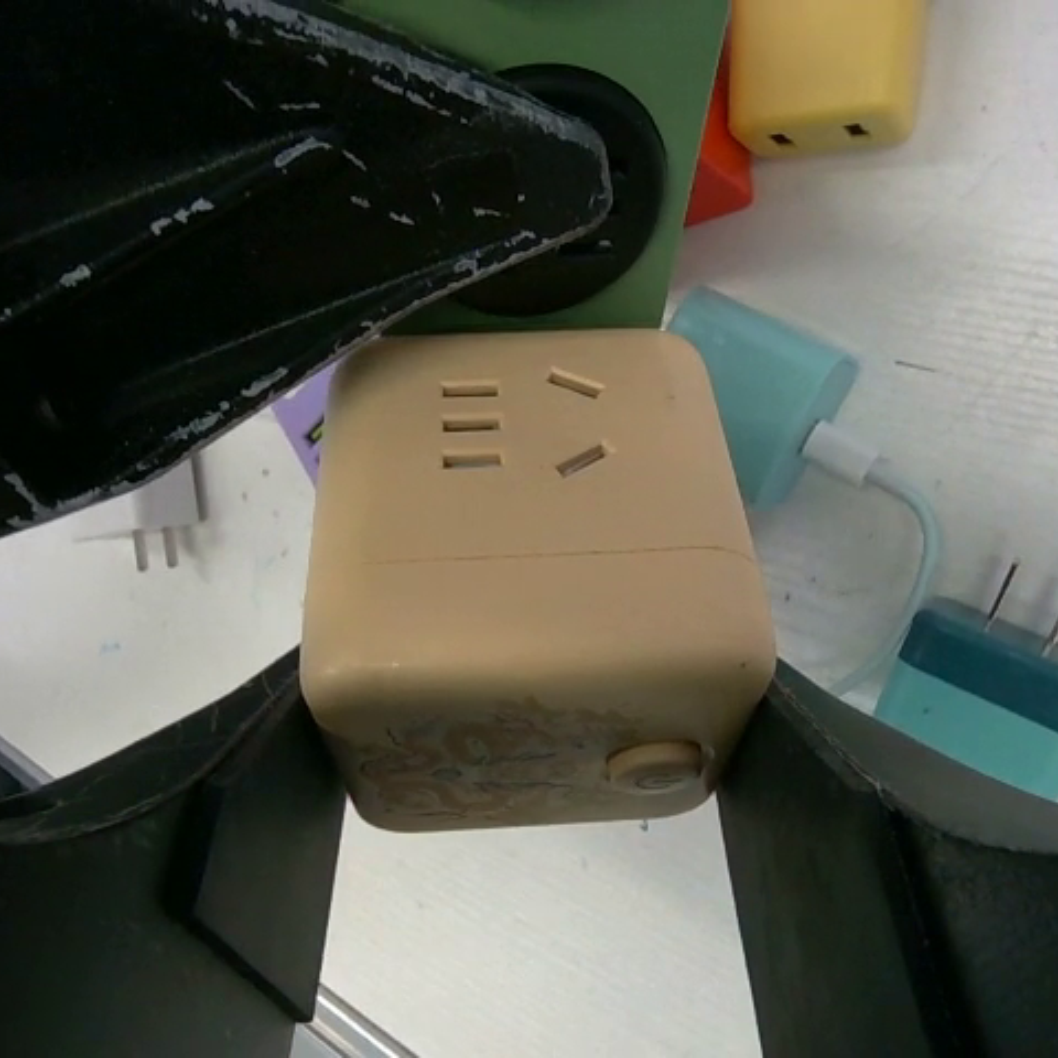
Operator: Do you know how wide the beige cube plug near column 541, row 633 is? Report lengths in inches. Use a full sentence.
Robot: Side to side, the width of the beige cube plug near column 541, row 633 is about 2.1 inches.
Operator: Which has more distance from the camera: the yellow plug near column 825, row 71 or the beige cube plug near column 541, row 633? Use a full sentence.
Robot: Between the beige cube plug near column 541, row 633 and the yellow plug near column 825, row 71, the object deeper in the scene is the yellow plug.
